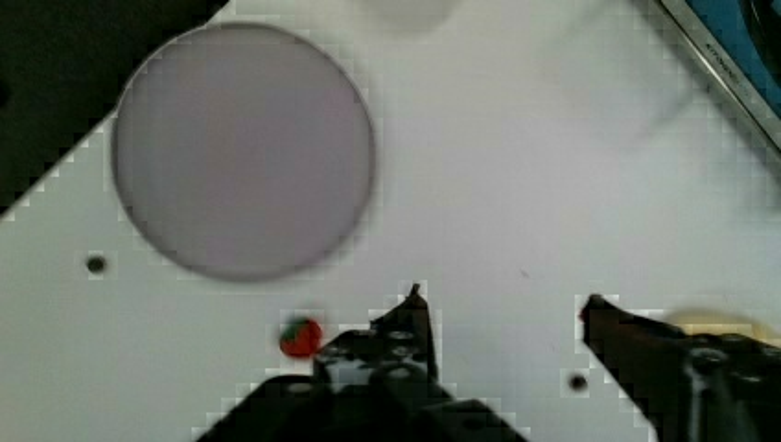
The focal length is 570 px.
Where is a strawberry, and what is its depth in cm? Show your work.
Position in the image: (303, 336)
Edge pixels: (279, 338), (321, 338)
Span in the image = 321 − 279 = 42 px
Real span ≈ 4.0 cm
Depth = focal length × real span ÷ span in the image = 570 × 4.0 ÷ 42 = 54.3 cm
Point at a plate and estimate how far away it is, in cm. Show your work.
Position in the image: (245, 153)
Edge pixels: (111, 151), (374, 151)
Span in the image = 374 − 111 = 263 px
Real span ≈ 24.4 cm
Depth = focal length × real span ÷ span in the image = 570 × 24.4 ÷ 263 = 52.9 cm
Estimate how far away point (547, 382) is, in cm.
53.9
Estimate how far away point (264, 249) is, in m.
0.536
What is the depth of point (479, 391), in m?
0.539
